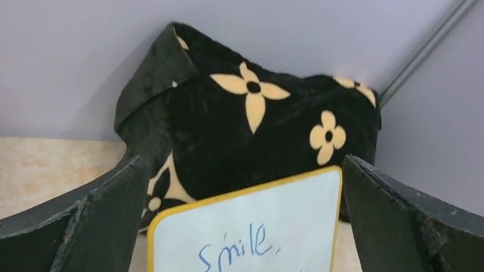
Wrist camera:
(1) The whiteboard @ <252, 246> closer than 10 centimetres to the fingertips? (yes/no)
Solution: No
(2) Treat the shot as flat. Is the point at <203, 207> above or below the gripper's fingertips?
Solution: Below
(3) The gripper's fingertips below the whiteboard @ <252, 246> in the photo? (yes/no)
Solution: No
